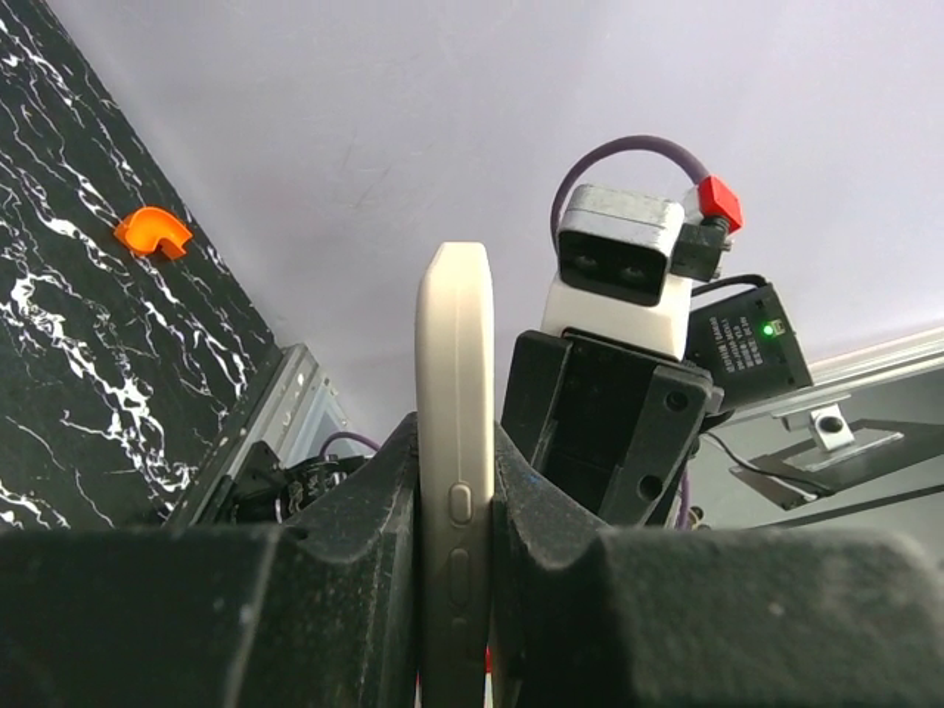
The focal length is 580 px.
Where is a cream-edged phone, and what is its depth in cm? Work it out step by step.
Pixel: (453, 303)
Edge pixels: (421, 475), (493, 475)
Apparent size = 493 − 421 = 72 px
True size ≈ 1.2 cm
Depth = focal length × true size ÷ apparent size = 580 × 1.2 ÷ 72 = 9.7 cm
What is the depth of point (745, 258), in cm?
68.9
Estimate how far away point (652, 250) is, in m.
0.200
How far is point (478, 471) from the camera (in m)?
0.095
